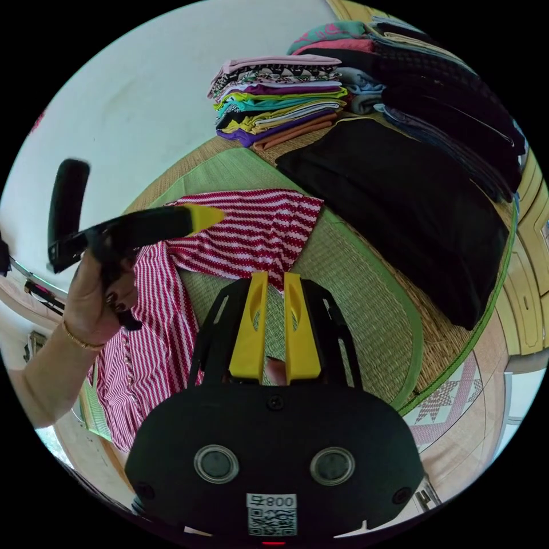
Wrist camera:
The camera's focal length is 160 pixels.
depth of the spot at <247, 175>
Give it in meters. About 0.353 meters.
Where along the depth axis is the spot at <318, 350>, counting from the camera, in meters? Its depth is about 0.068 meters.
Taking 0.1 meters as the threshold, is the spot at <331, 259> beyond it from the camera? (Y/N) Y
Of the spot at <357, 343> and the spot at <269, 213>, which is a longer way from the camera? My answer is the spot at <269, 213>.
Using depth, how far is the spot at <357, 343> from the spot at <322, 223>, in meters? It comes to 0.176 meters.
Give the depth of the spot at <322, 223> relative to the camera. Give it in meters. I'd say 0.235 meters.
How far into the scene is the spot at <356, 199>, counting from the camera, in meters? Its depth is about 0.208 meters.
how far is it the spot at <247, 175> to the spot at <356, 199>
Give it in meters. My estimate is 0.276 meters.
